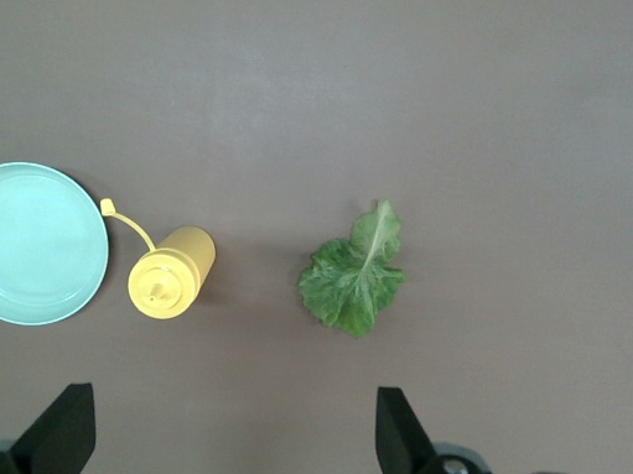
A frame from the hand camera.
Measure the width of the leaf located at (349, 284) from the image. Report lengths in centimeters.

14.2 cm

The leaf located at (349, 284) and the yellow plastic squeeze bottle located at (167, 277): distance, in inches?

9.7 in

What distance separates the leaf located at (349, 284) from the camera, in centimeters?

58.5 cm

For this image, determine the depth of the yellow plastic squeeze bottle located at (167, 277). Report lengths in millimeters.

427 mm

